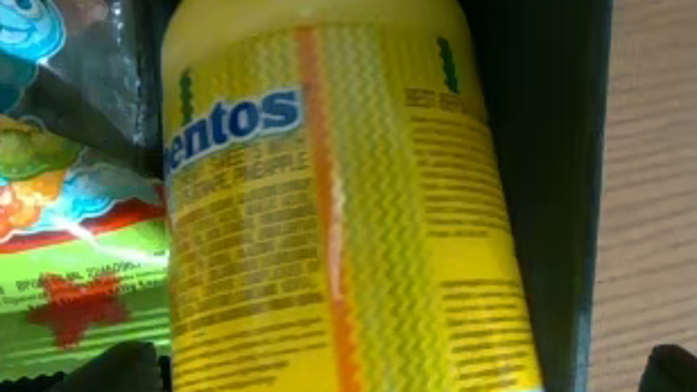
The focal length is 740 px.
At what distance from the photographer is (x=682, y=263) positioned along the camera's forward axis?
8.09 inches

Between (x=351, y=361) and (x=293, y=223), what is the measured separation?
0.065 ft

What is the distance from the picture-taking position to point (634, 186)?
0.19 meters

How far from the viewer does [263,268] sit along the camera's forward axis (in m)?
0.10

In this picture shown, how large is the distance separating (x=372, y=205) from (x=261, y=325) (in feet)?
0.07

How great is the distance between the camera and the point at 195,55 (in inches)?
4.25

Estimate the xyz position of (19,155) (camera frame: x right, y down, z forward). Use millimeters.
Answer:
(-60, -8, 139)

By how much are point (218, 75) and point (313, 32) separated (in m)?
0.01

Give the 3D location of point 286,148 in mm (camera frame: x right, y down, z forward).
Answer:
(-8, -7, 103)

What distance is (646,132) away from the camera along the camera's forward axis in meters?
0.19

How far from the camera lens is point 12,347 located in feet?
0.49

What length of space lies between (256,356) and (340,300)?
0.01 m

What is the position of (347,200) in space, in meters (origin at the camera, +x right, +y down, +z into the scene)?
(0.000, 0.000, 0.101)

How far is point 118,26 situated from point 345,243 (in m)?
0.08

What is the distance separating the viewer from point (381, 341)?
0.323 ft

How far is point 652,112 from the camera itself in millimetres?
188

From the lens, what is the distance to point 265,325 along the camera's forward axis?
99 mm

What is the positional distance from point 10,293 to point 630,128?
14.9 cm
